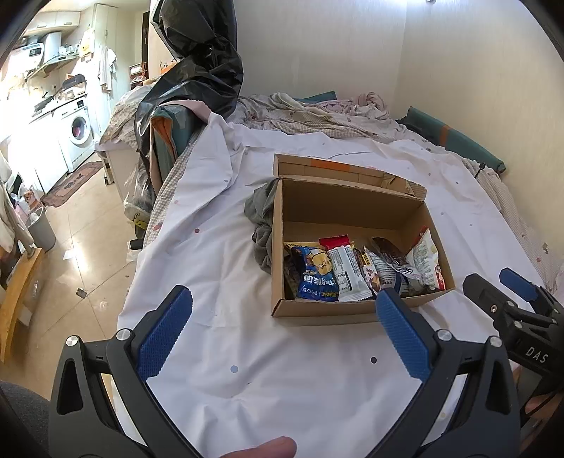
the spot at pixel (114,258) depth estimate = 86.8 cm
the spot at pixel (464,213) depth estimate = 53.2 cm
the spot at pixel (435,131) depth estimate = 108.3 cm
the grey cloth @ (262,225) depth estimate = 40.6 cm
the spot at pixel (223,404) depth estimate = 19.1 cm
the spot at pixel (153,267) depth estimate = 31.7 cm
